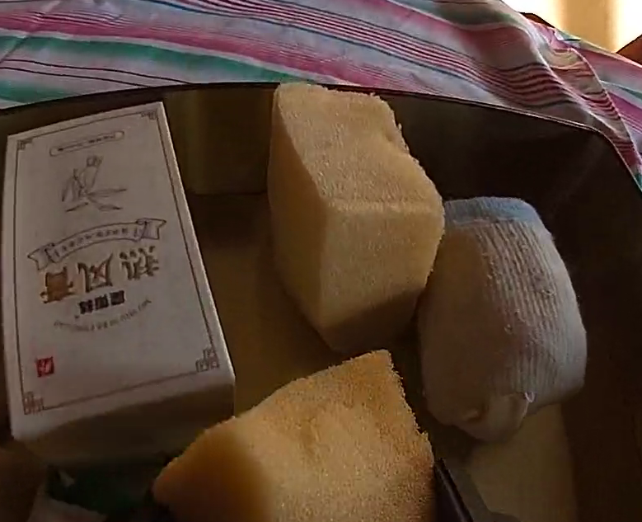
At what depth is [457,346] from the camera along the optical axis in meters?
0.141

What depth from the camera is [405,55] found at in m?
0.277

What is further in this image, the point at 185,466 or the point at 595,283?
the point at 595,283

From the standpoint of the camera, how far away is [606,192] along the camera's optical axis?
186mm

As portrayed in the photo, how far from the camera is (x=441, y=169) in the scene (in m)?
0.199

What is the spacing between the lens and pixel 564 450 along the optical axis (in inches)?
6.36

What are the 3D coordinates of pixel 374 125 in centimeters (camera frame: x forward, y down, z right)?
(14.0, -3.8, 1.5)

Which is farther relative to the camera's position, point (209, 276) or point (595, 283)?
point (595, 283)

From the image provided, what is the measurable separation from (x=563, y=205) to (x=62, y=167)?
198mm

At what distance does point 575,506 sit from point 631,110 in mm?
286

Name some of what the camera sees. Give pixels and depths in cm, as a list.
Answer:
- tan sponge block [352, 209]: 12.1 cm

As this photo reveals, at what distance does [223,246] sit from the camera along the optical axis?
0.181 m

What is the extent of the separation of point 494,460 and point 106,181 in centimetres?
15.0

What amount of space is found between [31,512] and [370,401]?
0.297ft

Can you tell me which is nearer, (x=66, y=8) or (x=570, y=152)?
(x=570, y=152)

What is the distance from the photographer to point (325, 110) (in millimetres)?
138

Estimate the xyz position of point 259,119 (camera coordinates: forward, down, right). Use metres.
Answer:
(0.170, -0.049, -0.021)

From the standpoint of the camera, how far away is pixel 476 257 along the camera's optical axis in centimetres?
14.9
